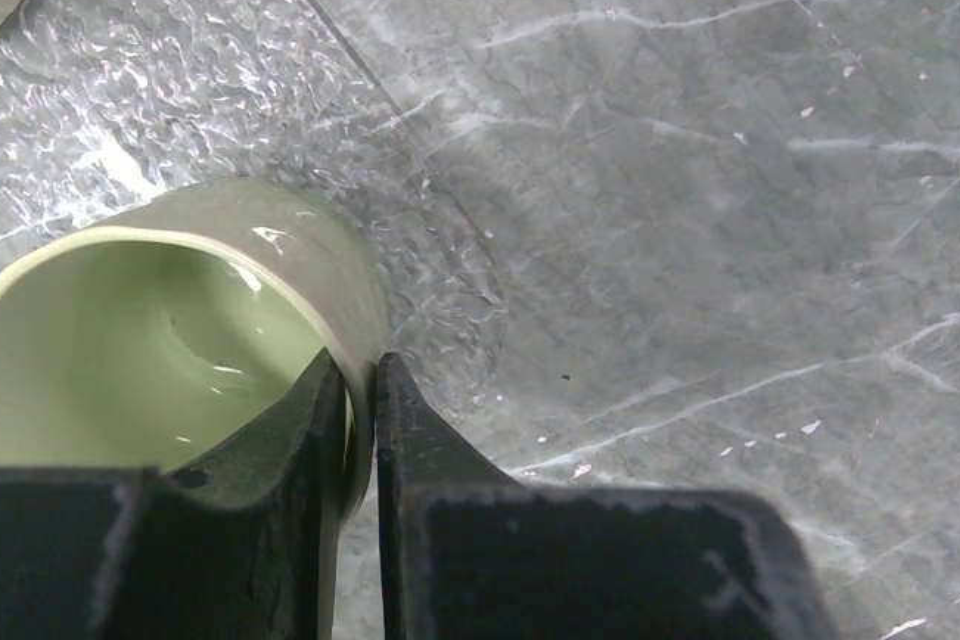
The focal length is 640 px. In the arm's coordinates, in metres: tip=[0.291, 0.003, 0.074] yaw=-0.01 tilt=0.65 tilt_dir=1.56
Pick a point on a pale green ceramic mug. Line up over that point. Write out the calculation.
Pale green ceramic mug: pixel (145, 331)
Spot straight below the gripper: (370, 300)
Error right in the image ≈ -0.066 m
Error up in the image ≈ -0.004 m
Image right, in the arm's axes = (cos(yaw), sin(yaw)) = (cos(-0.01), sin(-0.01)) = (1.000, -0.010)
Image up, in the arm's axes = (-sin(yaw), cos(yaw)) = (0.010, 1.000)
Move = error right × image right + error up × image up = -0.066 × (1.000, -0.010) + (-0.004) × (0.010, 1.000) = (-0.066, -0.003) m
New position = tip + move = (0.291, 0.003) + (-0.066, -0.003) = (0.225, 0.000) m
Length of the move = √((-0.066)² + (-0.003)²) = 0.066 m
Lined up to begin with (within 0.02 m)? 0.066 ≥ 0.02, so no
